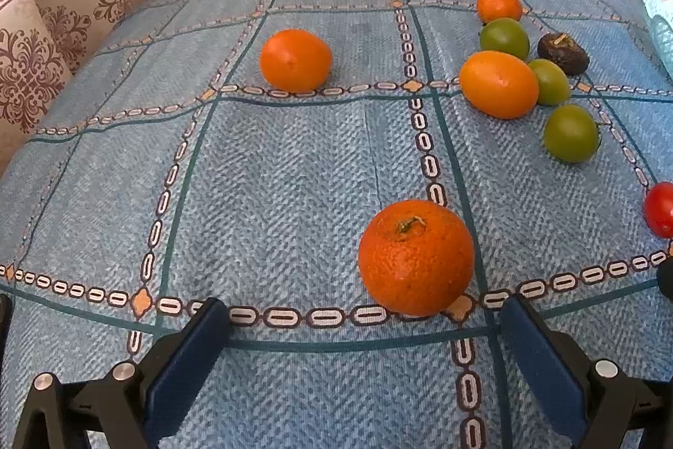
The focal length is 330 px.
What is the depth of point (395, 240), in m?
0.098
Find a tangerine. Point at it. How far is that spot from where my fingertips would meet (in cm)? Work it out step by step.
Where the fingertips would meet: pixel (363, 291), depth: about 13.1 cm
Tangerine: pixel (414, 248), depth: about 9.5 cm
Ahead = object depth - fingertip depth = 9.5 - 13.1 = -3.6 cm
Right of the fingertips: about 1.5 cm
Down from the fingertips: about -2.2 cm
Distance = sqrt(ahead^2 + right^2 + down^2) = sqrt((-3.6)^2 + 1.5^2 + (-2.2)^2) = 4.5 cm
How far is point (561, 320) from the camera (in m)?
0.106
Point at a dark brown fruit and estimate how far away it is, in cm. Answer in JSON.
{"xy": [559, 49], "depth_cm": 18.5}
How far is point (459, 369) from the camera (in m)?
0.101
